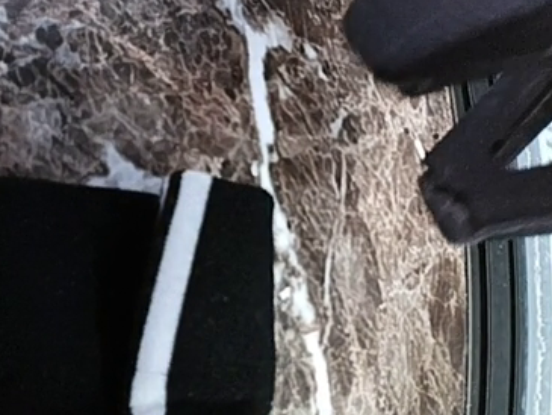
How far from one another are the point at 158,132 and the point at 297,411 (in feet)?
0.249

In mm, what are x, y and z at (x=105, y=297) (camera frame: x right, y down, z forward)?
(-29, 16, 85)

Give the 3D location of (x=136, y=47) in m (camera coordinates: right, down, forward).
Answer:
(-0.030, -0.036, 0.109)

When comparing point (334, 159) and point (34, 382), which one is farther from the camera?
point (334, 159)

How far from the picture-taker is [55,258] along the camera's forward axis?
0.082m

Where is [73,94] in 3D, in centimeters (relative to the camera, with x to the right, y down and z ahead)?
(-4.1, -2.3, 9.8)

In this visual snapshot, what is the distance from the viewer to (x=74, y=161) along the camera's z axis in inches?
3.79

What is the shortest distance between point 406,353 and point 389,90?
8.5cm

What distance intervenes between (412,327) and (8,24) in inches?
5.54

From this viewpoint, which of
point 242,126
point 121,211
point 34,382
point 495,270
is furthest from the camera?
point 495,270

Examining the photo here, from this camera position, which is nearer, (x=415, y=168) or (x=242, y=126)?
(x=242, y=126)

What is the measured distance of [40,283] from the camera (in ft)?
0.255

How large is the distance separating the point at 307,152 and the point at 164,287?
0.069 meters

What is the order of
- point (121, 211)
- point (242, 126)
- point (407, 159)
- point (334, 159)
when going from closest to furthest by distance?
1. point (121, 211)
2. point (242, 126)
3. point (334, 159)
4. point (407, 159)

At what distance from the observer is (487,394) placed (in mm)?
190

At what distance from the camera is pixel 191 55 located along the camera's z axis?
0.389ft

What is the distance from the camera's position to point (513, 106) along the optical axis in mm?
90

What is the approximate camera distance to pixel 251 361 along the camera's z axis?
0.087 meters

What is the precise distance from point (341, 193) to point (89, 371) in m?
0.088

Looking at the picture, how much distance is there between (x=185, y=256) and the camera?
8.5 centimetres

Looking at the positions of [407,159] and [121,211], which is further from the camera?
[407,159]

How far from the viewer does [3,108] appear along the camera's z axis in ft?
0.288
